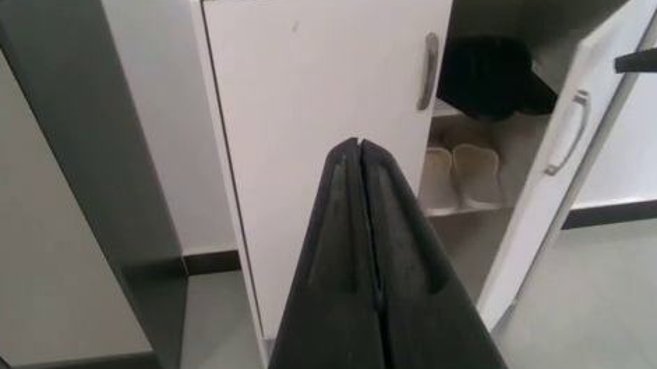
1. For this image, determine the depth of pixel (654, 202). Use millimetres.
1237
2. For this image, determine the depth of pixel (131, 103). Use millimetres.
752
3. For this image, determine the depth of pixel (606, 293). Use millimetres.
1087
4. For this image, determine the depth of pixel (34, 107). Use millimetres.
449
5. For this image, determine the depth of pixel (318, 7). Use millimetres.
423
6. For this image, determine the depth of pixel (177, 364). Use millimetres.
928
